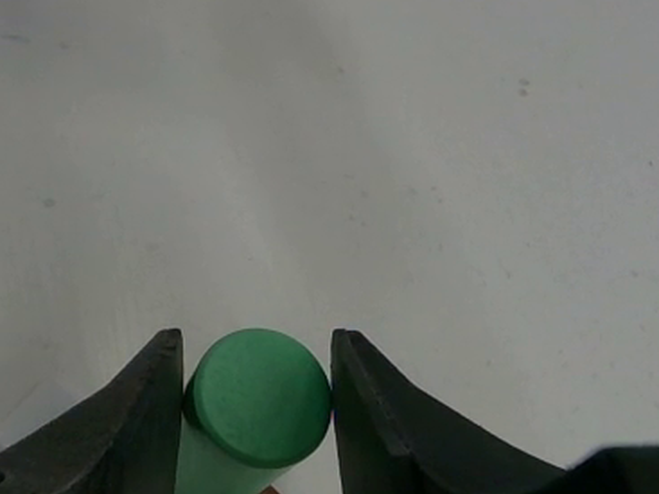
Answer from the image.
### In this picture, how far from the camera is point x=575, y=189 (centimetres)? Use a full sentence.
The camera is separated from point x=575, y=189 by 44.3 cm.

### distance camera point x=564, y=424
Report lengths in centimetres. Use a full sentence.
Point x=564, y=424 appears at a camera distance of 34.5 cm.

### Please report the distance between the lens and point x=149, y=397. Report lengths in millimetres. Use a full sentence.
The camera sees point x=149, y=397 at a depth of 104 mm.

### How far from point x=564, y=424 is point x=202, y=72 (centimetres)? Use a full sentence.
Going straight from point x=202, y=72 to point x=564, y=424 covers 25.2 cm.

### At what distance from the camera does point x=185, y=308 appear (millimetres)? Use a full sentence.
Point x=185, y=308 appears at a camera distance of 294 mm.

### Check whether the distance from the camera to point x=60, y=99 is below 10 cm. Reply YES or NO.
NO

